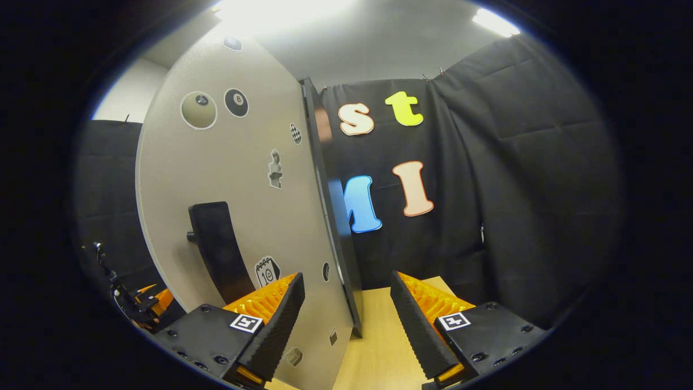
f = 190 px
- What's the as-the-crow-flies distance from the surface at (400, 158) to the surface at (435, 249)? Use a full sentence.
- The surface at (400, 158) and the surface at (435, 249) are 53.8cm apart.
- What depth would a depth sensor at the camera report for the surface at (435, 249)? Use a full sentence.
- From the lens, the surface at (435, 249) is about 78.4cm away.
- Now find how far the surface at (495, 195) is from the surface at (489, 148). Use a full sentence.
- The surface at (495, 195) lies at a distance from the surface at (489, 148) of about 24.6cm.
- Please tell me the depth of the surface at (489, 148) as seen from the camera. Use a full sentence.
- Judging by eye, the surface at (489, 148) is 61.9cm from the camera.
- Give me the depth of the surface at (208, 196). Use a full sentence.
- Measured from the camera, the surface at (208, 196) is 11.8cm away.
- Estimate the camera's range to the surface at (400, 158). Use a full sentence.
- Along the camera's viewing axis, the surface at (400, 158) is 83.0cm out.
